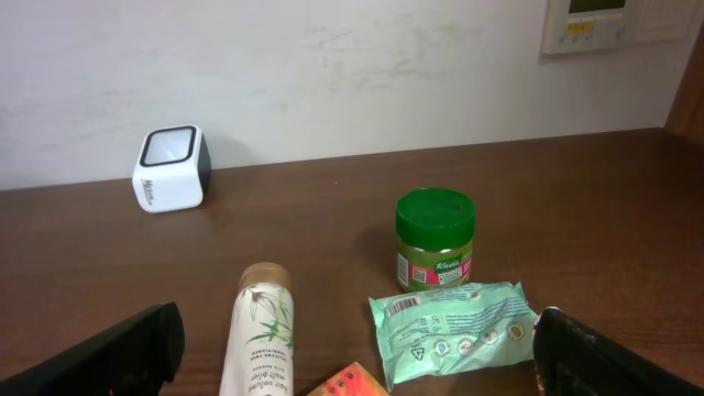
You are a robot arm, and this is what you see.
* **the surface at (97, 238) depth estimate:** 0.467 meters.
* **the surface at (131, 235) range from camera:** 0.465 meters.
* **the surface at (356, 143) z-depth:** 0.611 meters.
* **the surface at (594, 356)/the surface at (345, 244) farther from lens:** The surface at (345, 244).
* **depth at the surface at (68, 311):** 0.353 meters.
